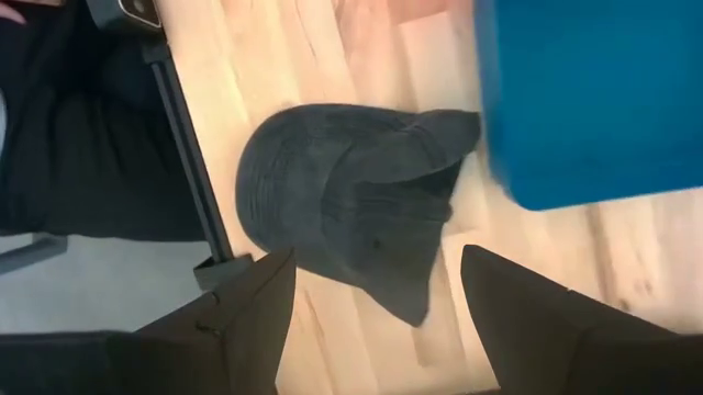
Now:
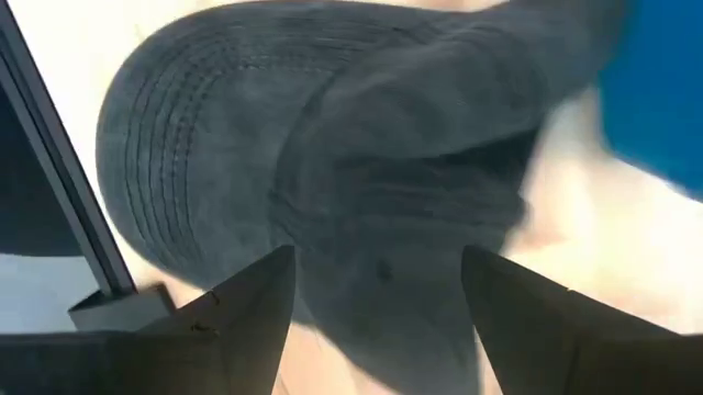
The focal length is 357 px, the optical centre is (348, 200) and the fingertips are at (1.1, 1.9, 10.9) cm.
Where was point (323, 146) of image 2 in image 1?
[347, 177]
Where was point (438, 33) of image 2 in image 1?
[403, 125]
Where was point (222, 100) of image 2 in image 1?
[300, 155]
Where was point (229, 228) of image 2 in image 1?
[301, 216]
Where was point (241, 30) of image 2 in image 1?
[309, 120]
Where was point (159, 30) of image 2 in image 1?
[267, 119]
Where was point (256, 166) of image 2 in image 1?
[316, 186]
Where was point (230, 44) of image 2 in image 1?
[303, 127]
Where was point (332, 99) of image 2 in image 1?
[352, 154]
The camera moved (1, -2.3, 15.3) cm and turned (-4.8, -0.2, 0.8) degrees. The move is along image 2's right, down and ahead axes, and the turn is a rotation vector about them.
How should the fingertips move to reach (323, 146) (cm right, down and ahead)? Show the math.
Same point in image 1: (347, 177)
Lens distortion: small
Corrected for the turn = (347, 177) rotated by (4.8, 0.2, -0.8) degrees = (348, 147)
Disparity in x = 348 − 323 = 25 px
Pixels from centre = 348 − 348 = 0 px
Depth = (focal length × move right − pixels from centre × move ahead) ÷ disparity = (357 × 1 − 0 × 15.3) ÷ 25 = (357 − 0) ÷ 25 = 357 ÷ 25 = 14.3 cm
Right of the camera = (x − centre x) × depth ÷ focal length = (323 − 348) × 14.3 ÷ 357 = -1.0 cm
Down from the camera = (y − centre y) × depth ÷ focal length = (146 − 200) × 14.3 ÷ 357 = -2.2 cm
Offset = (right, down, depth) − fingertips = (-1.0, -2.2, 14.3) − (1.1, 1.9, 10.9) = (-2.1, -4.1, 3.4) cm
Would the fingertips close on that exact spot? no
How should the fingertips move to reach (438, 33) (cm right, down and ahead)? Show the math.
Same point in image 1: (403, 125)
Lens distortion: small
Corrected for the turn = (403, 125) rotated by (4.8, 0.2, -0.8) degrees = (404, 92)
Disparity in y = 92 − 33 = 59 px
Pixels from centre = 92 − 200 = -108 px
Depth = (focal length × move down − pixels from centre × move ahead) ÷ disparity = (357 × (-2.3) − (-108) × 15.3) ÷ 59 = (-821.1 − (-1652.4)) ÷ 59 = 831.3 ÷ 59 = 14.1 cm
Right of the camera = (x − centre x) × depth ÷ focal length = (438 − 348) × 14.1 ÷ 357 = 3.6 cm
Down from the camera = (y − centre y) × depth ÷ focal length = (33 − 200) × 14.1 ÷ 357 = -6.6 cm
Offset = (right, down, depth) − fingertips = (3.6, -6.6, 14.1) − (1.1, 1.9, 10.9) = (2.5, -8.5, 3.2) cm
Would the fingertips close on that exact spot? no
